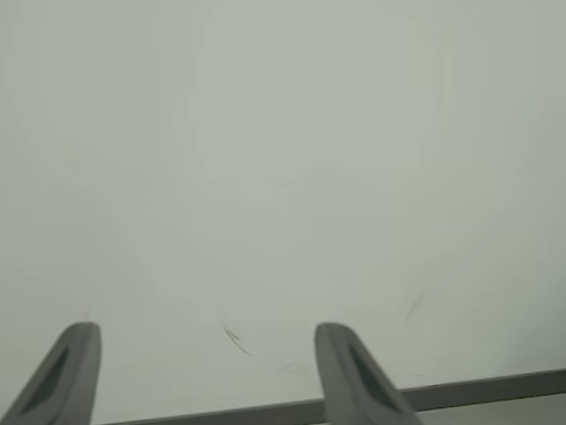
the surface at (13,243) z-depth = 70.2 centimetres
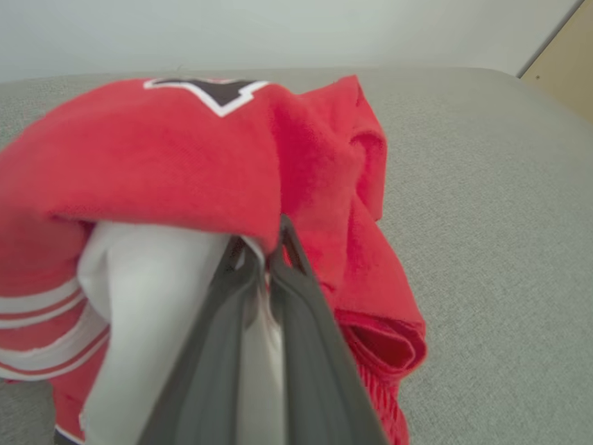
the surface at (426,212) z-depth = 32.5 centimetres
